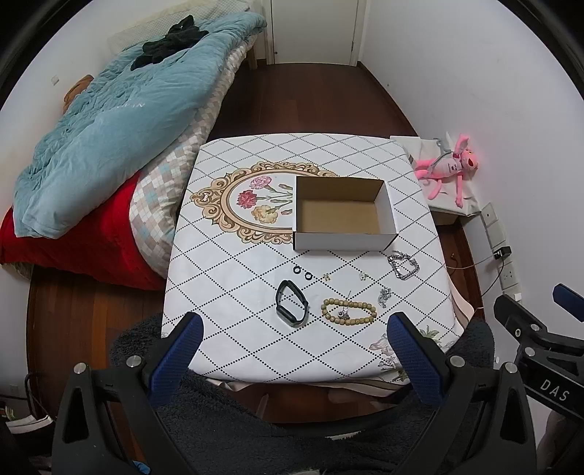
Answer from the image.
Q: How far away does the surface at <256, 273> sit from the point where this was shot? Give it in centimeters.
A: 39.5 cm
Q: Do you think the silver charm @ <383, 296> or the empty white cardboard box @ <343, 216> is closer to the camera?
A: the silver charm
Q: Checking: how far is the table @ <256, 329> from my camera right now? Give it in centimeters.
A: 35.5 cm
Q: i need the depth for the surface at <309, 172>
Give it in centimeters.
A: 49.0 cm
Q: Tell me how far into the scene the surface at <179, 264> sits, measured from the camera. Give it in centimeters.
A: 40.0 cm
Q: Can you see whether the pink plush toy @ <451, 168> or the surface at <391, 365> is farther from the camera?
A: the pink plush toy @ <451, 168>
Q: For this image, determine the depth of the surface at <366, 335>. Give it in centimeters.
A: 34.9 cm
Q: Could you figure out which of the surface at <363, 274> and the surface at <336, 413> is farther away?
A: the surface at <336, 413>
